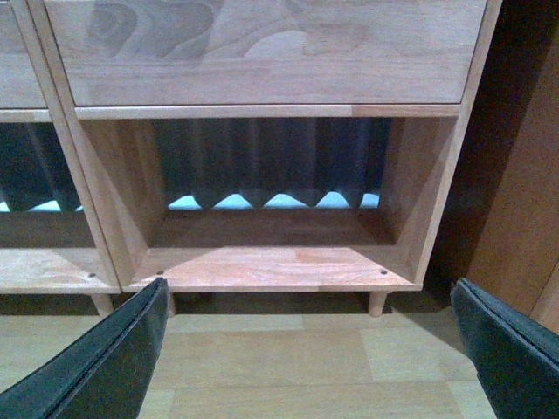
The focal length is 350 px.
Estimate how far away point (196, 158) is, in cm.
88.2
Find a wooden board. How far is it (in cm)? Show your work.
Position in the image: (131, 51)
Edge pixels: (60, 53), (472, 53)
Span in the image = 472 - 60 = 412 px
True span ≈ 53.5 cm
Depth = focal length * true span / span in the image = 350 * 53.5 / 412 = 45.4 cm
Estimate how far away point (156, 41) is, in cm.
43.9
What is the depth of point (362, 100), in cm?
48.2
